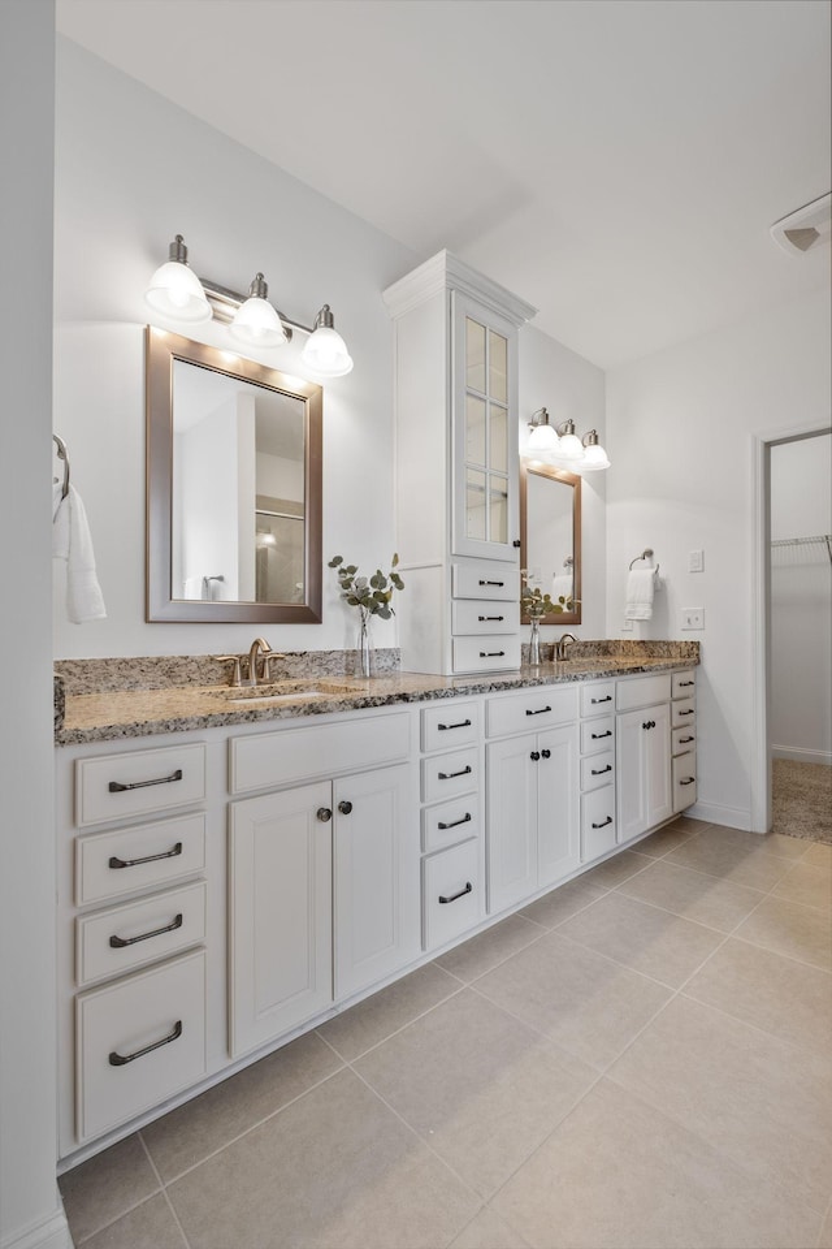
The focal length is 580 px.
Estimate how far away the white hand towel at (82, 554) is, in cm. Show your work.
Edges: (60, 484), (87, 623)
Actual size: about 31.6 cm
Apparent size = sqrt((87 - 60)^2 + (623 - 484)^2) = 142 px
Depth = focal length * actual size / apparent size = 580 * 31.6 / 142 = 129.1 cm
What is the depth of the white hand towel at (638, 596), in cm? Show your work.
Edges: (636, 565), (632, 621)
Actual size: about 32.5 cm
Apparent size = sqrt((636 - 632)^2 + (621 - 565)^2) = 56 px
Depth = focal length * actual size / apparent size = 580 * 32.5 / 56 = 336.6 cm
